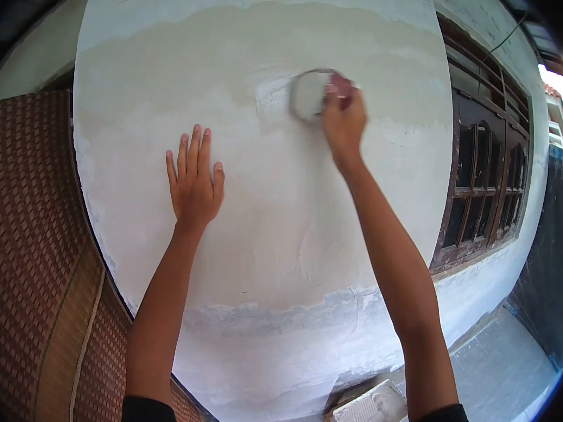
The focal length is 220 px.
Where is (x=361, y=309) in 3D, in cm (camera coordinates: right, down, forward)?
(24.3, 29.2, 56.4)

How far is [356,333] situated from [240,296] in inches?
16.87

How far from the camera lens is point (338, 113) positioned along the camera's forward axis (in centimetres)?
27.8

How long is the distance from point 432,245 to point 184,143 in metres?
0.688

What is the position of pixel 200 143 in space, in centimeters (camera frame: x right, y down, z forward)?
(-13.5, -11.5, 33.4)

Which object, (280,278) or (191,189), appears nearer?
(191,189)

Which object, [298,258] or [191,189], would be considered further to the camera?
[298,258]

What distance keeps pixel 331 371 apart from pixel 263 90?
3.230ft

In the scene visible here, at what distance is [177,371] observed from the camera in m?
0.575

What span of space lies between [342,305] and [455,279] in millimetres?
539

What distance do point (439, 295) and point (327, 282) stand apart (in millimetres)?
594

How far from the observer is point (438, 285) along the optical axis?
2.070ft

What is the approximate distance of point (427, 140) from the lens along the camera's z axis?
1.350ft

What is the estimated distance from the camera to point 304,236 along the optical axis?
0.444 m

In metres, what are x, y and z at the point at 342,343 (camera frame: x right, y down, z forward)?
(0.217, 0.455, 0.622)

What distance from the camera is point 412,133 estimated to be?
403 millimetres

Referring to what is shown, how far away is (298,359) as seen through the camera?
62.2 centimetres

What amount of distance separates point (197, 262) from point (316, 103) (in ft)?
1.269

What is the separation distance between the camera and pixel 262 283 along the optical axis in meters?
0.469

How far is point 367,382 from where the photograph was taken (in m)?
0.913
